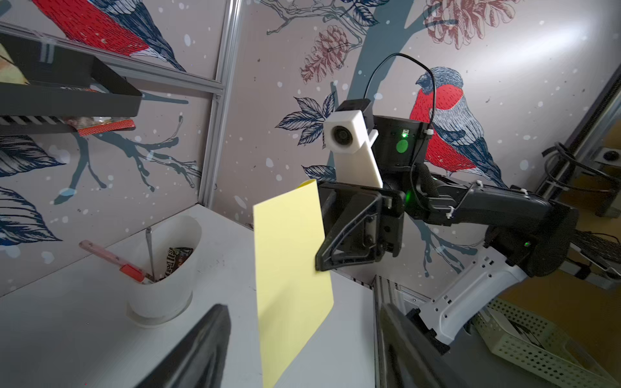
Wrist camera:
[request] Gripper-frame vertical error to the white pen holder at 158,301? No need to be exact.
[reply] down 26 cm
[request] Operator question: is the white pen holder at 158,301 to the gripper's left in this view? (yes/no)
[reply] yes
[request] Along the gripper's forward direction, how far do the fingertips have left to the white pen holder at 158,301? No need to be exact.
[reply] 21 cm
